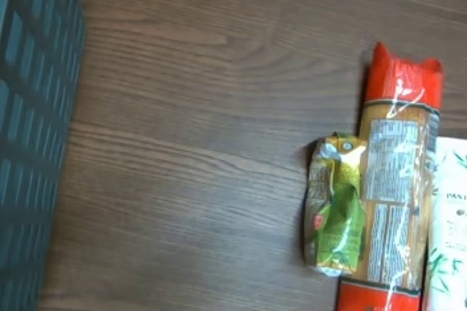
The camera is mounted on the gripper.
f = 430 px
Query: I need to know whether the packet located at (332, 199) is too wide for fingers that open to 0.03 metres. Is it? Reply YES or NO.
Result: YES
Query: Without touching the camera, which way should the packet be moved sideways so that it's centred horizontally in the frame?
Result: Left
